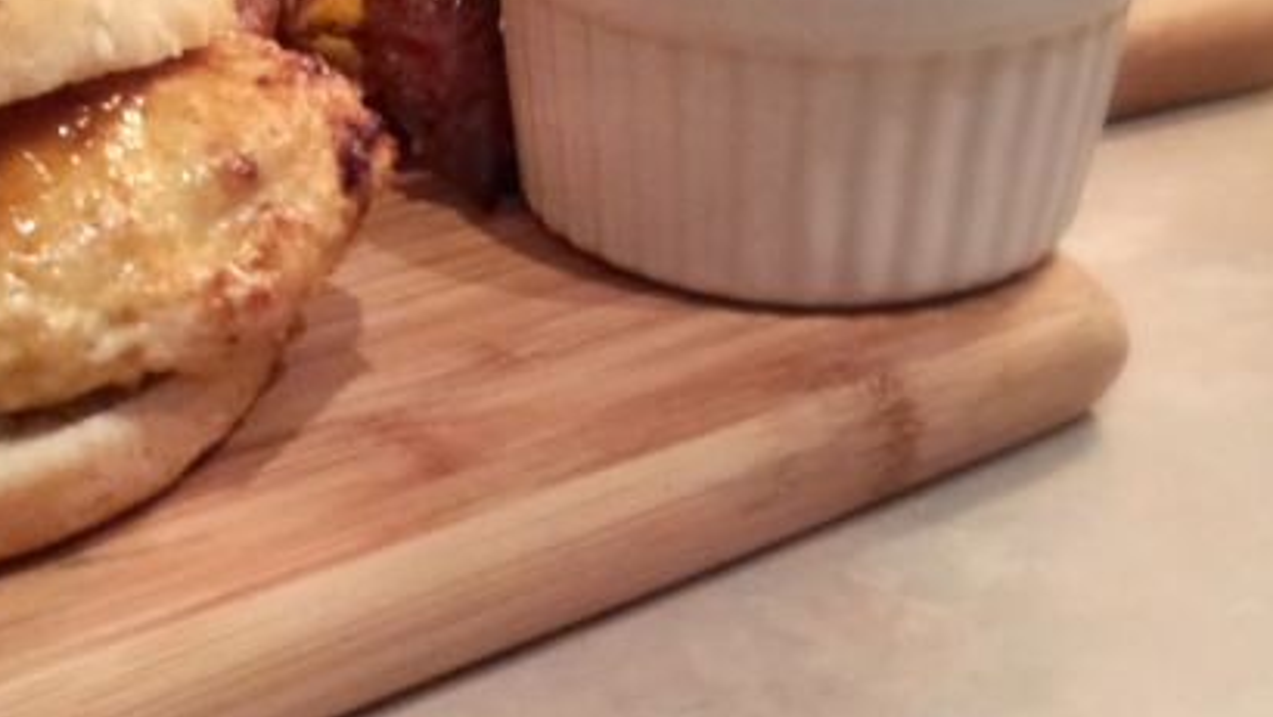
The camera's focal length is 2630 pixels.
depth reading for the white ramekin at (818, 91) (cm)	35.7
